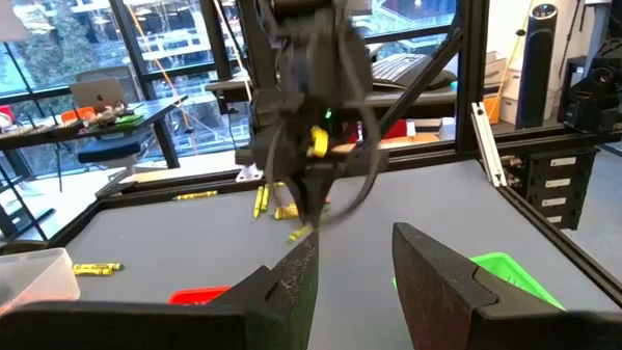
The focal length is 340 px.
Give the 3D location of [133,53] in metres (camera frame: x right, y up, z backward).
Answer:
(-1.673, 1.145, -3.204)

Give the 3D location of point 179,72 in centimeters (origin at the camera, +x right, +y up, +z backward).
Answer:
(-125.5, 98.0, -323.9)

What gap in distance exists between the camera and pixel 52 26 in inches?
119.25

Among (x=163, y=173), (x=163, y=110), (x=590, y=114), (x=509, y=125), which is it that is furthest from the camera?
(x=509, y=125)

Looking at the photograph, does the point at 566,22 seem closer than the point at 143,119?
No

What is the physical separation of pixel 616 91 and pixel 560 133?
105mm

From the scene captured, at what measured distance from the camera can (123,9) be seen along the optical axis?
304.9cm

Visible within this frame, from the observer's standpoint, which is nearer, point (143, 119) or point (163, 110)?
point (143, 119)

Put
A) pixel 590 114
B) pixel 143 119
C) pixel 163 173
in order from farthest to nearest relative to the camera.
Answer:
1. pixel 143 119
2. pixel 163 173
3. pixel 590 114

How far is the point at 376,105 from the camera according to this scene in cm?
88.6

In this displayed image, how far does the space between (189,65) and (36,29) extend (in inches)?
51.11

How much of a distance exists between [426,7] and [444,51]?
3.132 meters

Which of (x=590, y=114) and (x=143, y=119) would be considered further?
(x=143, y=119)

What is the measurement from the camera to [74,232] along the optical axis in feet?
1.948

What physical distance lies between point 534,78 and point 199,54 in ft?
9.035

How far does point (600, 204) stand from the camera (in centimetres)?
174.4

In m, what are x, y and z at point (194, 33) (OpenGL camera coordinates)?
(-1.084, 1.318, -3.172)

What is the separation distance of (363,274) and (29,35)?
386.8 centimetres

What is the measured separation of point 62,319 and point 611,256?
1.929 metres

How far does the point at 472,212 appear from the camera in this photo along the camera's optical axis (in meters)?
0.480

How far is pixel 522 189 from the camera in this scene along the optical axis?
0.643 metres

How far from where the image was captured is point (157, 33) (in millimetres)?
3164

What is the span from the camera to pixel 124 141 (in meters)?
2.810
